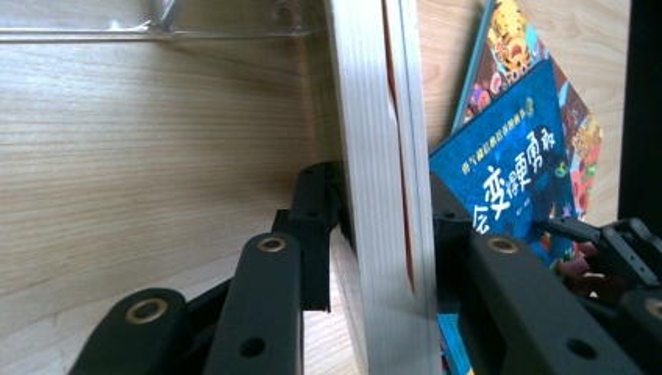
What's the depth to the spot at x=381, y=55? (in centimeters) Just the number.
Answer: 7.0
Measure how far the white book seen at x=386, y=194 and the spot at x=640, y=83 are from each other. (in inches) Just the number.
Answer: 27.2
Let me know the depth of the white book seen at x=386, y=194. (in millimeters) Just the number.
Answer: 73
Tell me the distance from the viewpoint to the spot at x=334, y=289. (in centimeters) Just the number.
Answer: 20.1
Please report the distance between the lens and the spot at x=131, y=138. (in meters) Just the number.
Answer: 0.137
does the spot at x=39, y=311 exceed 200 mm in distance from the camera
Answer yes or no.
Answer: no
